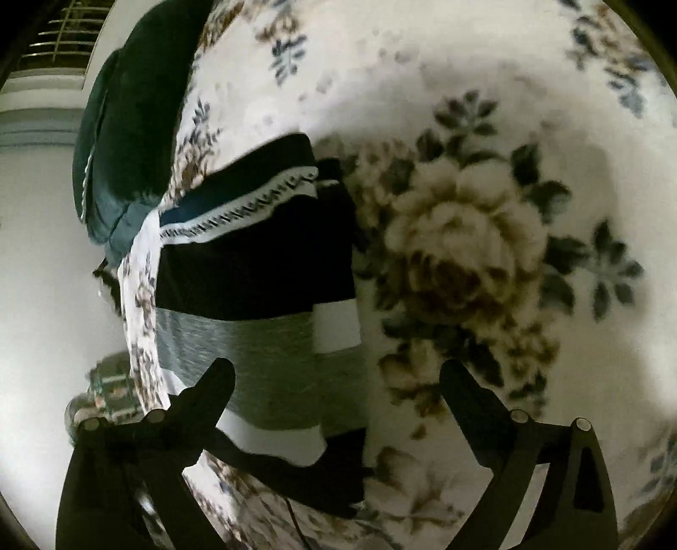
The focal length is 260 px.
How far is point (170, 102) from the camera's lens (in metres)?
0.353

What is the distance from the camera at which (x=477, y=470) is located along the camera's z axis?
0.102m

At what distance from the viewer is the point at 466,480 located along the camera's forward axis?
104mm

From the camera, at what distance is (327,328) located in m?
0.150
